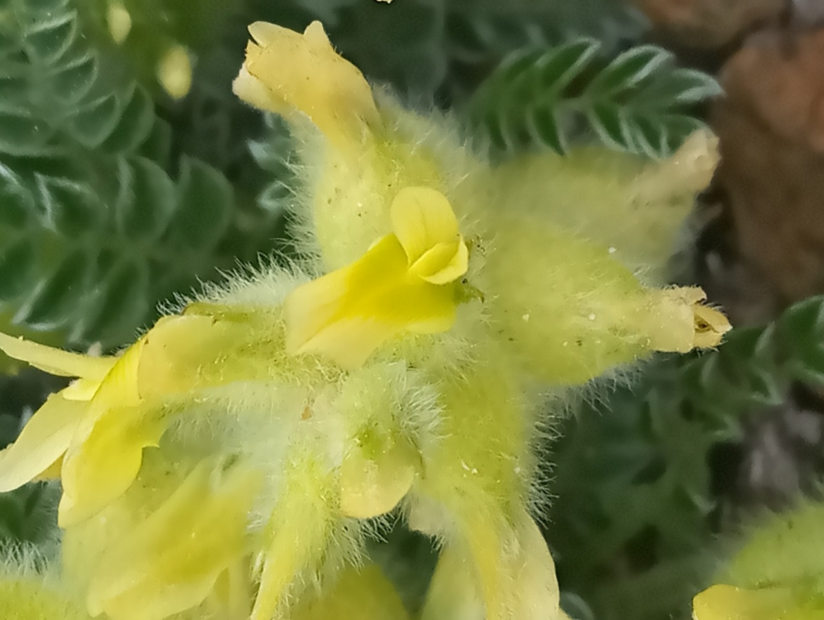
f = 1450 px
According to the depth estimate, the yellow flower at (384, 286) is 11 centimetres from the camera.
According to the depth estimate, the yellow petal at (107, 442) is 11 centimetres from the camera.
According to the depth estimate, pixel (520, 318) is 12 centimetres from the camera.
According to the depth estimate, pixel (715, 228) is 16 centimetres from the camera.
